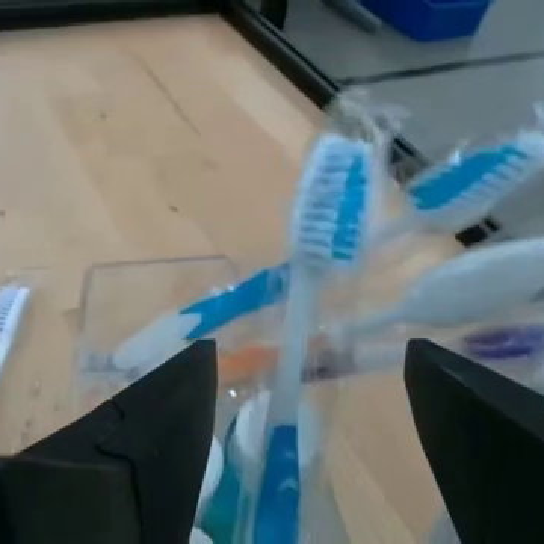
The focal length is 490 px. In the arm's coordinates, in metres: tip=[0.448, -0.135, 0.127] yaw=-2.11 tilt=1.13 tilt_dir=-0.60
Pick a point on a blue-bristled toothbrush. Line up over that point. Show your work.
Blue-bristled toothbrush: at (327, 233)
Where the gripper would land: (293, 408)
Gap right in the picture ~ 0.005 m
Gap up in the picture ~ 0.036 m
Picture right, in the arm's axes = (cos(yaw), sin(yaw)) = (cos(-2.11), sin(-2.11)) = (-0.513, -0.858)
Picture up, in the arm's axes = (-sin(yaw), cos(yaw)) = (0.858, -0.513)
Move = gap right * picture right + gap up * picture up = 0.005 * (-0.513, -0.858) + 0.036 * (0.858, -0.513) = (0.028, -0.023) m
Target = tip + move = (0.448, -0.135) + (0.028, -0.023) = (0.476, -0.158) m
Distance to move = sqrt(0.028**2 + (-0.023)**2) = 0.036 m
Lined up to begin with (within 0.02 m)? 0.036 >= 0.02, so no
